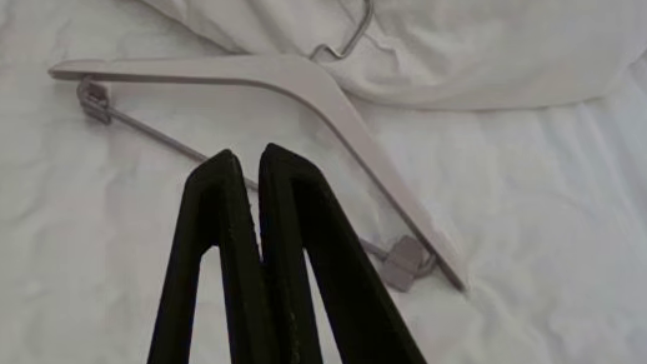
Operator: Does the point at [329, 9] lie beyond 60 in of the camera?
Robot: nope
Operator: How far away from the viewer does the point at [90, 36] sit in inches? Number only.
Robot: 33.6
Operator: I need the actual distance from the point at [139, 14] to the point at [11, 60], not the on-screen one. [inches] Number only.
Robot: 6.0
Operator: the depth at the point at [139, 14] in inches? Number only.
Robot: 34.7
Operator: is the camera less than 70 in away from the point at [546, 154]
Robot: yep
